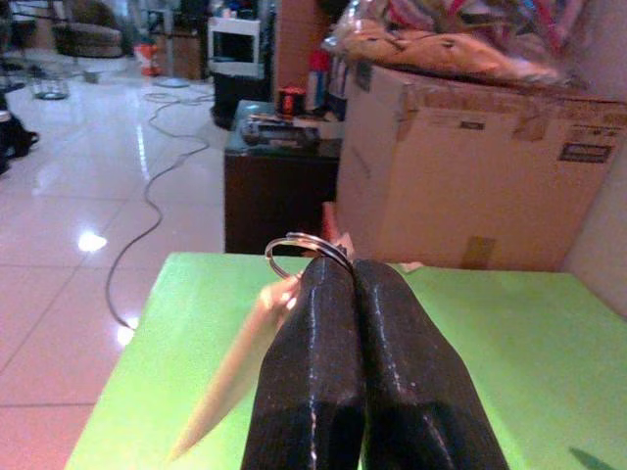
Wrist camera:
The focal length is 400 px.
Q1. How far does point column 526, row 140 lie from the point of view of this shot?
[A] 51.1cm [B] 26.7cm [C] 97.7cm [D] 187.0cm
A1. [A] 51.1cm

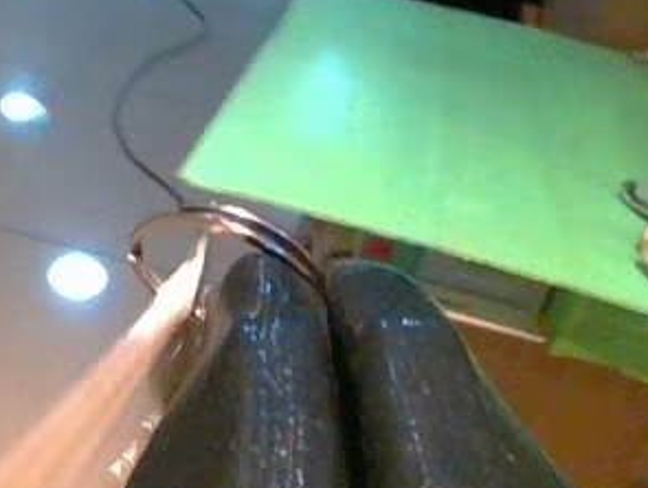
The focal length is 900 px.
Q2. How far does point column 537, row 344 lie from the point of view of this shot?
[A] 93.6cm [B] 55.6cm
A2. [B] 55.6cm

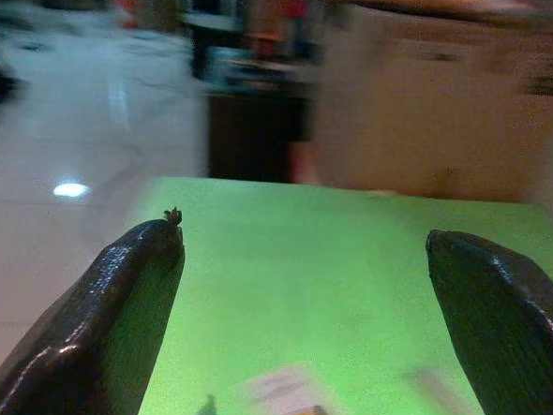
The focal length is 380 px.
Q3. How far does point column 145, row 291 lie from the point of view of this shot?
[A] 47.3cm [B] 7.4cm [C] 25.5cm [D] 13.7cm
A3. [B] 7.4cm

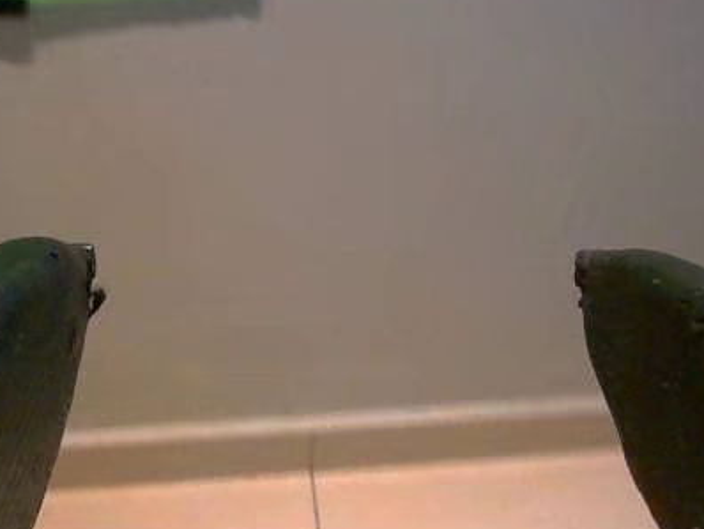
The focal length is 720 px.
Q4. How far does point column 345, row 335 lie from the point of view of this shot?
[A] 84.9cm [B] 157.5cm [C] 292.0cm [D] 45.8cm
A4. [A] 84.9cm

